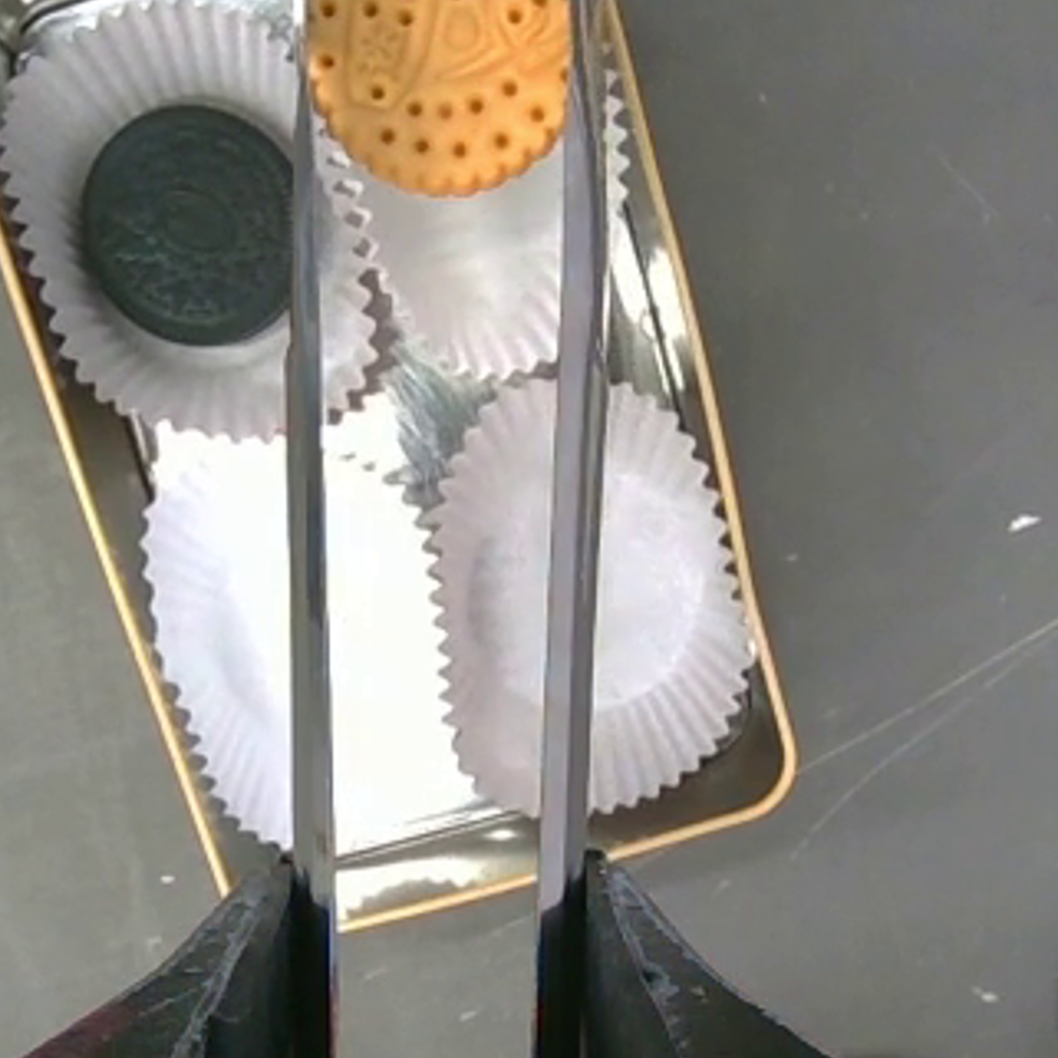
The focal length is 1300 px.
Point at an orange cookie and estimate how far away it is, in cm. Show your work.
Pixel: (436, 14)
Edges: (311, 57), (565, 57)
Apparent size = 565 - 311 = 254 px
Actual size ≈ 3.9 cm
Distance = focal length · actual size / apparent size = 1300 · 3.9 / 254 = 20.0 cm
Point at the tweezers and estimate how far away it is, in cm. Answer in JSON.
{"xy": [585, 278], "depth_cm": 23.7}
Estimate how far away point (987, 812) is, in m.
0.301
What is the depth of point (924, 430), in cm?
28.1
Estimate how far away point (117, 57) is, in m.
0.247
